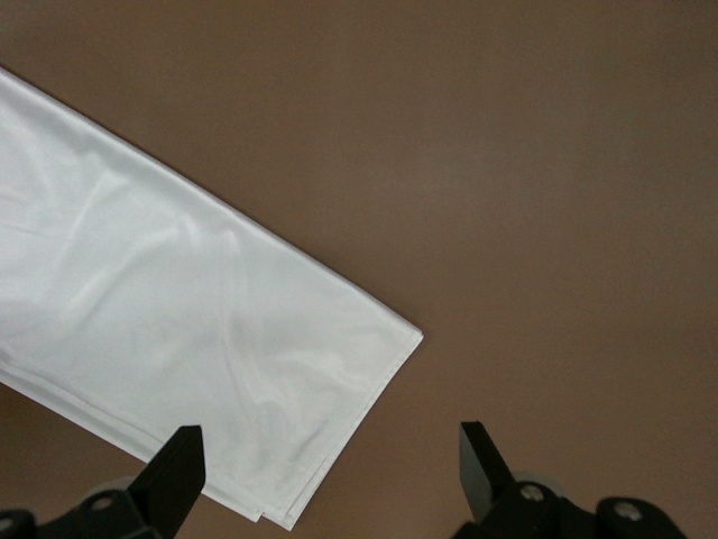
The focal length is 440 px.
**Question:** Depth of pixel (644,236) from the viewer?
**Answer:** Depth: 556 millimetres.

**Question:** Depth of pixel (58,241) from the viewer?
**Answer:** Depth: 551 millimetres.

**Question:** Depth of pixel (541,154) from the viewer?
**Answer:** Depth: 543 millimetres.

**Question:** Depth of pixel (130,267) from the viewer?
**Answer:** Depth: 555 millimetres.

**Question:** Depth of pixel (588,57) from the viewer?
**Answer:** Depth: 529 millimetres.

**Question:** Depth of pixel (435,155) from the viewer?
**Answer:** Depth: 544 millimetres.

